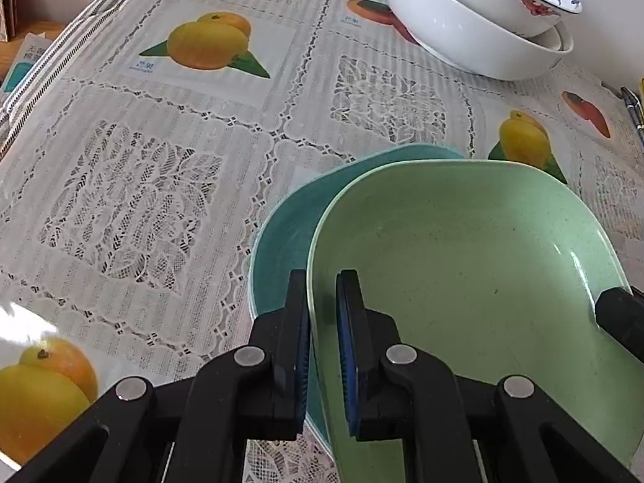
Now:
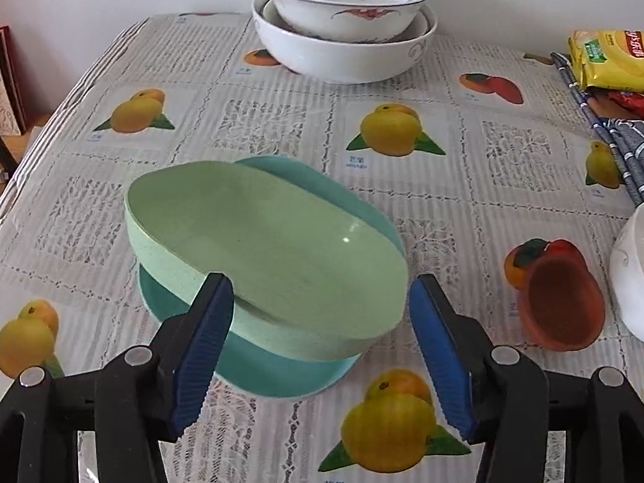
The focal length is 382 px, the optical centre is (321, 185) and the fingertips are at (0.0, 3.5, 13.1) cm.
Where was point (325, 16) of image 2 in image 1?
out of view
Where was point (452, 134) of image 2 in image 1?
[573, 161]
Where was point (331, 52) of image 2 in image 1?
[485, 35]
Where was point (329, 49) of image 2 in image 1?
[486, 31]
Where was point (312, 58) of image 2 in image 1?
[458, 33]
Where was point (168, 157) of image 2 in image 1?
[272, 121]
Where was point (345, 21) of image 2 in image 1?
[508, 6]
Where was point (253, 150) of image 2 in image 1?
[394, 137]
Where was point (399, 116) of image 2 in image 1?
[531, 130]
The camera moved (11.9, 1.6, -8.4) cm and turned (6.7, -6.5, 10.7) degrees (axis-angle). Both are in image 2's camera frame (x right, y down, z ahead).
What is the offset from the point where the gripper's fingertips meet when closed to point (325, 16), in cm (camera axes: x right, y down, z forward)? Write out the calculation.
Match in image 1: out of view, so can't triangulate
Depth by eye ≈ 31.5 cm
Right of the camera ≈ 0.3 cm
Down from the camera ≈ -15.0 cm
From the fingertips = (right, down, depth) - fingertips = (0.3, -15.0, 31.5) - (0.0, 3.5, 13.1) = (0.3, -18.5, 18.4) cm
Would closing now pinch that exact spot? no
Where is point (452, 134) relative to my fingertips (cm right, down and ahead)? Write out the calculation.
Match in image 1: (573, 161)
Lens distortion: too large to triangulate
Depth by eye ≈ 33.5 cm
Right of the camera ≈ 12.0 cm
Down from the camera ≈ -4.7 cm
From the fingertips = (right, down, depth) - fingertips = (12.0, -4.7, 33.5) - (0.0, 3.5, 13.1) = (12.0, -8.2, 20.4) cm
Would closing now pinch that exact spot? no
